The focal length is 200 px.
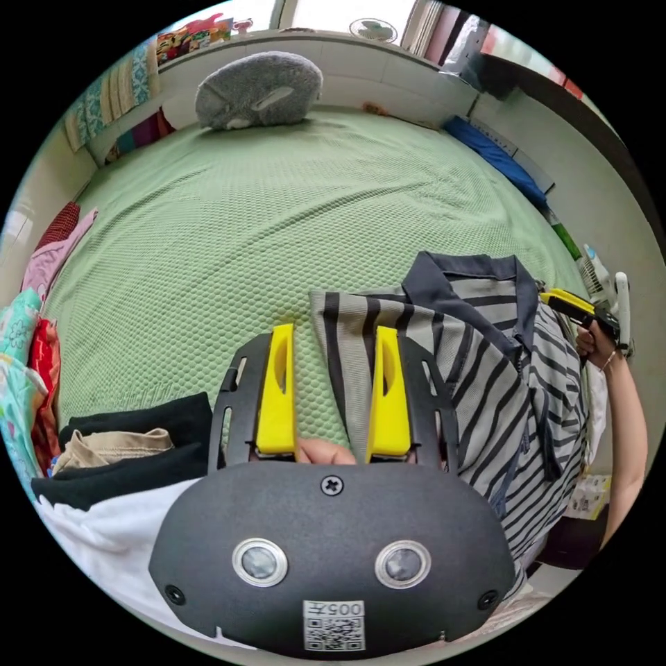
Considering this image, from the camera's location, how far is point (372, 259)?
19.9 cm

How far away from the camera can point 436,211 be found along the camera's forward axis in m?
0.265

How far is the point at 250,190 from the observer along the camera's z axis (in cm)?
23.5

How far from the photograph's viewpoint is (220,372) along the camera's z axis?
136 millimetres

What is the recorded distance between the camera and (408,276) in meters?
0.195

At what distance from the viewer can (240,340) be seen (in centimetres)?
14.9

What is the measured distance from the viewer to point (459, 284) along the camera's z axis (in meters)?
0.200

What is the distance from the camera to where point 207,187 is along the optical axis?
0.235 meters

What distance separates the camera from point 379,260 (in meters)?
0.200
